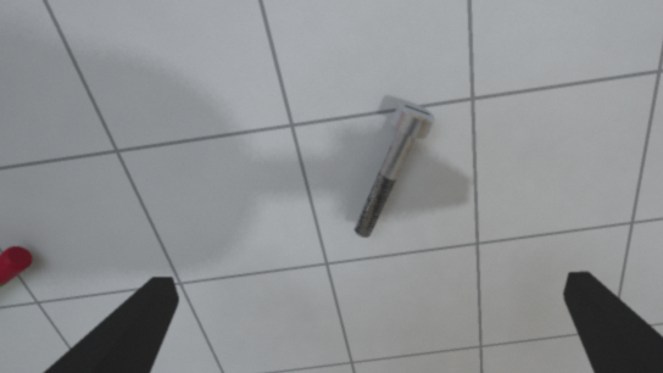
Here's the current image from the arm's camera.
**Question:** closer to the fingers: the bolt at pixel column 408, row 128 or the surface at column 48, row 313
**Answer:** The closer one is the bolt at pixel column 408, row 128.

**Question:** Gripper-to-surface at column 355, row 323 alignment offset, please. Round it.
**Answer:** Translate 1 cm left and 6 cm down.

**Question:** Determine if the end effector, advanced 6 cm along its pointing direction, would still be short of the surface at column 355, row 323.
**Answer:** No.

